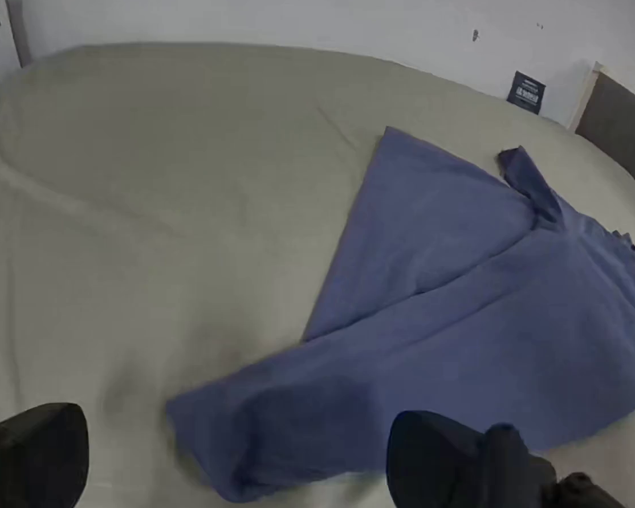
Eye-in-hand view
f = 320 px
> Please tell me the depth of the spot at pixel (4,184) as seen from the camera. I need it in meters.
0.236 meters
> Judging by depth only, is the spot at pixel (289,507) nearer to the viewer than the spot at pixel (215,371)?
yes
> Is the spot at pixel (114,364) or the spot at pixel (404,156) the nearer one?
the spot at pixel (114,364)
